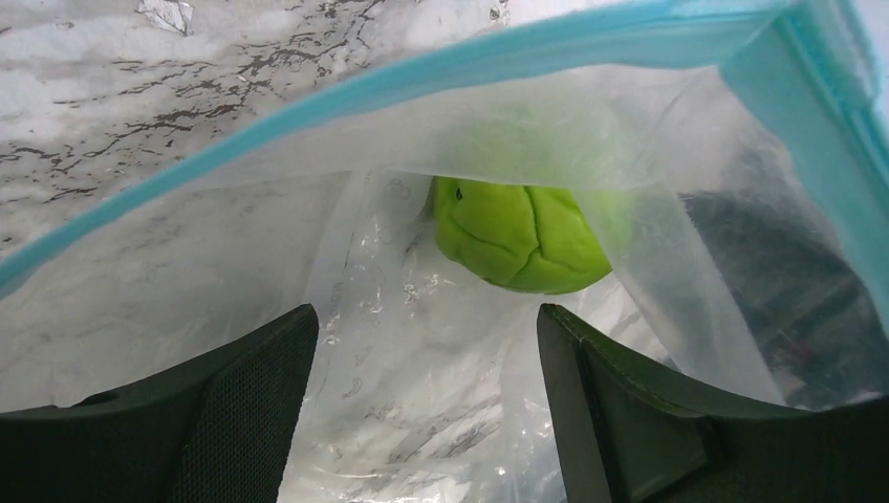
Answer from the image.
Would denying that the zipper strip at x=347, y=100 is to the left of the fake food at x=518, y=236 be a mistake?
Yes.
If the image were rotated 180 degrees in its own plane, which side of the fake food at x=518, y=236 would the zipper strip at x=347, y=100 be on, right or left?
Right.
